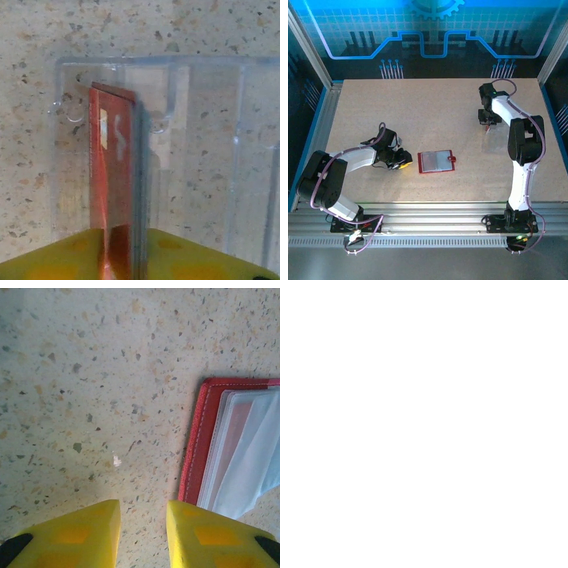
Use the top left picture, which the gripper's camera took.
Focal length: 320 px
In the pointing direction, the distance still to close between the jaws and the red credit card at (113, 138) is 7 millimetres.
